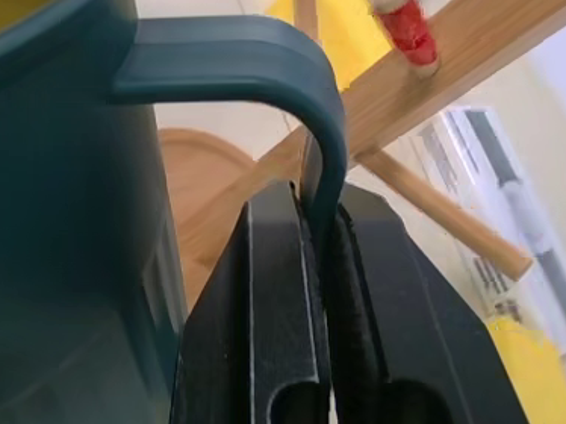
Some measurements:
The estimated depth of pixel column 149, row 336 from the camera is 9.7 cm.
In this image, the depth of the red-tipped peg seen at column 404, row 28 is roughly 13.3 cm.
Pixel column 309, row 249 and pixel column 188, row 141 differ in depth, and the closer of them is pixel column 309, row 249.
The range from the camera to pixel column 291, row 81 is 7.1 cm.
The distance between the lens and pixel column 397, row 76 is 17.6 cm.
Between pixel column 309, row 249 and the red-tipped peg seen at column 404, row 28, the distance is 7.5 cm.
